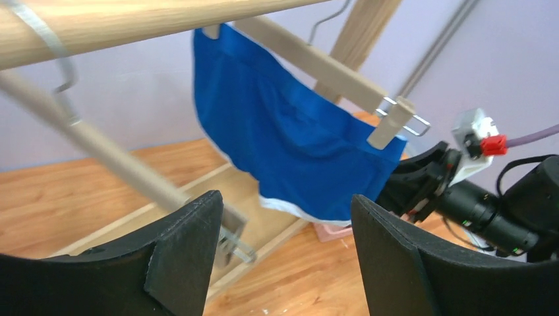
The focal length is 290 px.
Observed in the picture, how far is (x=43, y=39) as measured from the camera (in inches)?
4.98

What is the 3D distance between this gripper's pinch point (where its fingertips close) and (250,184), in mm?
608

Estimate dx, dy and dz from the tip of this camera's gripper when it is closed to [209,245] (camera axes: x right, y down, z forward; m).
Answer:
(-0.033, 0.020, -0.019)

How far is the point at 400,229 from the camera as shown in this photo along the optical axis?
93mm

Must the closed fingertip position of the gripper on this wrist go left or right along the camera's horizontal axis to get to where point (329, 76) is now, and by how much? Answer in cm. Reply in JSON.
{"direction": "right", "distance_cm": 4.8}

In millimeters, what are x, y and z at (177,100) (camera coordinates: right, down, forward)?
(-250, -142, 664)

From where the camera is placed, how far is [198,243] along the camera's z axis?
4.45 inches

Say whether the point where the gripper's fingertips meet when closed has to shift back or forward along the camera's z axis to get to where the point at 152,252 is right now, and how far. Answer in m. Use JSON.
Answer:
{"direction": "back", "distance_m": 0.073}

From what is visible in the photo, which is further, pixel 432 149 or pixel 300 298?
pixel 300 298

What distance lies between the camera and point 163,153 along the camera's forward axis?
0.748 meters

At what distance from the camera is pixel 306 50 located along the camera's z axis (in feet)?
0.959

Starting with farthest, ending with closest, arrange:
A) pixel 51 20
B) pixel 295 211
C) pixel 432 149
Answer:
pixel 295 211 → pixel 432 149 → pixel 51 20

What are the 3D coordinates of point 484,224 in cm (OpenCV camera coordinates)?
(23.5, 7.4, 33.1)

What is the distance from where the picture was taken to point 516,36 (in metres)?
0.692

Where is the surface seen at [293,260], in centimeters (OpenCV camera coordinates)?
(2.0, 23.2, 66.2)

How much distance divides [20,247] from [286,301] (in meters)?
0.540

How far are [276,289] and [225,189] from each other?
10.40 inches

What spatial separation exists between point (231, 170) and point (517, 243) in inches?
22.64

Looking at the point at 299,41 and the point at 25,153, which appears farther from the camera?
the point at 25,153

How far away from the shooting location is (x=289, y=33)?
0.974ft

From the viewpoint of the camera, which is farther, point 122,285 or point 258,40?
point 258,40

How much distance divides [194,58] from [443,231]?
0.794m

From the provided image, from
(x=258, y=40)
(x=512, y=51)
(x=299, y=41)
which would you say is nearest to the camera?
(x=299, y=41)

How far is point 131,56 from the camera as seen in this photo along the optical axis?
53.8 centimetres

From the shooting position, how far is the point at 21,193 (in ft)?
1.995

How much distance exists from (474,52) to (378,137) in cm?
70.0

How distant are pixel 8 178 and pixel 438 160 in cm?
84.4
